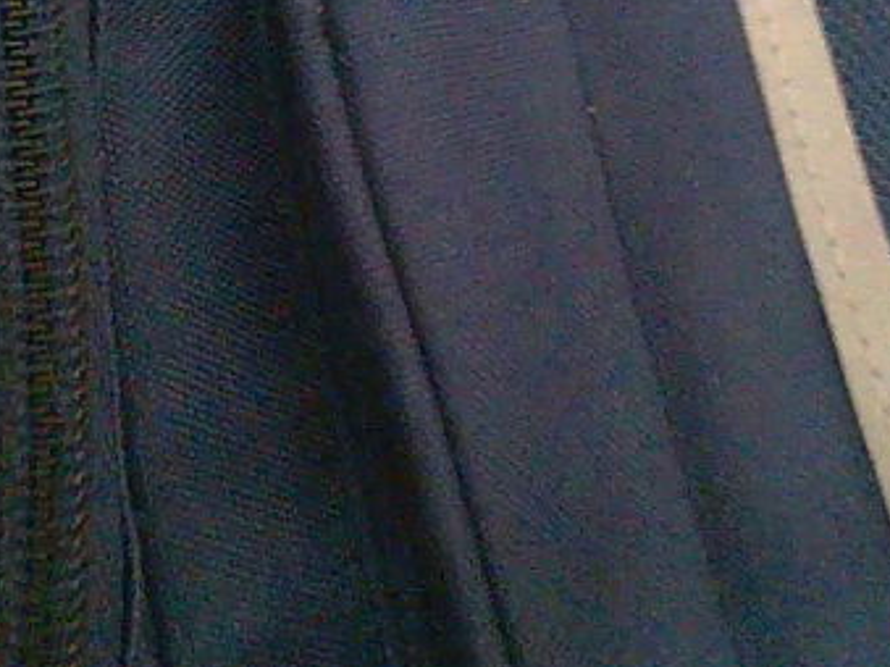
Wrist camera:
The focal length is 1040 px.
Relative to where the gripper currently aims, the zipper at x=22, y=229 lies 3.4cm left and 3.6cm up.
